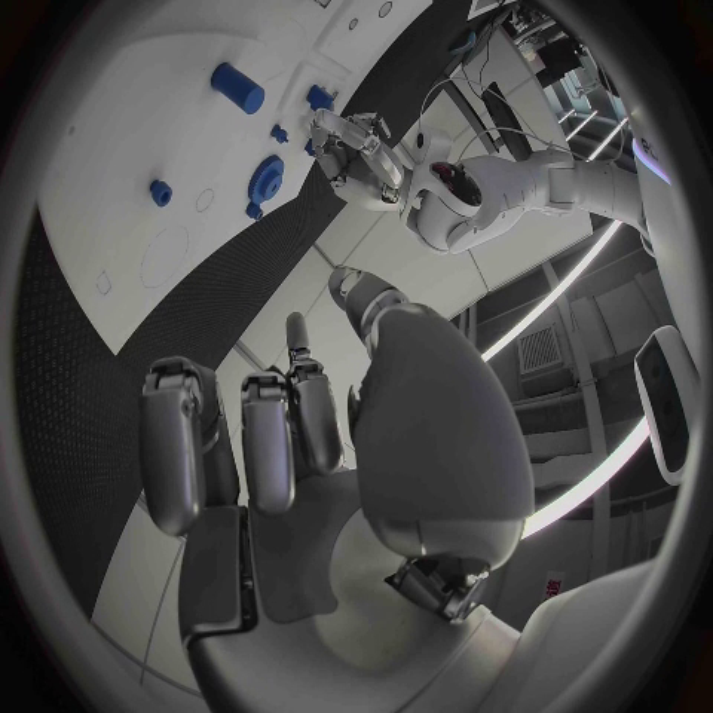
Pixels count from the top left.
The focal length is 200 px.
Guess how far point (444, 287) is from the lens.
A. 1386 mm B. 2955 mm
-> A.
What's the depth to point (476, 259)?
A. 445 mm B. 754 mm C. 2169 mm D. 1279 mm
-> D.
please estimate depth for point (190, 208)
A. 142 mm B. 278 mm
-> A.
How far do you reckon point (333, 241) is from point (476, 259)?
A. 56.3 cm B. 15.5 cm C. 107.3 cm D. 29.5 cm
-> C.
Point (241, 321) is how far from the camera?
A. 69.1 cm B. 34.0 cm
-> A.
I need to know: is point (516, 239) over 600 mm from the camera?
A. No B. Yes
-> B.
